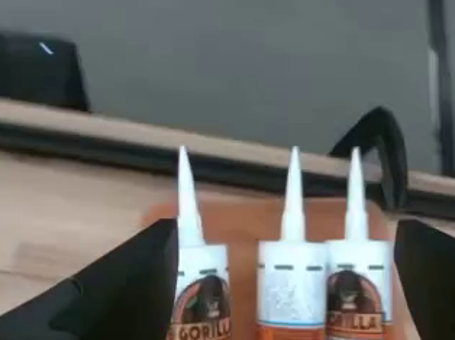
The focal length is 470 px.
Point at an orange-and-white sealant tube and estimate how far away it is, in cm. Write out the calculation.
Location: (291, 258)
Edges: (257, 279), (324, 280)
Size in the image = √((324 − 257)² + (280 − 279)²) = 67 px
Physical size ≈ 4.5 cm
Distance = focal length × physical size ÷ size in the image = 470 × 4.5 ÷ 67 = 31.6 cm
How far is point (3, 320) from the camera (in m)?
0.063
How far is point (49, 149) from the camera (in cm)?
39.1
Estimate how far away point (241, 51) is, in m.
1.454
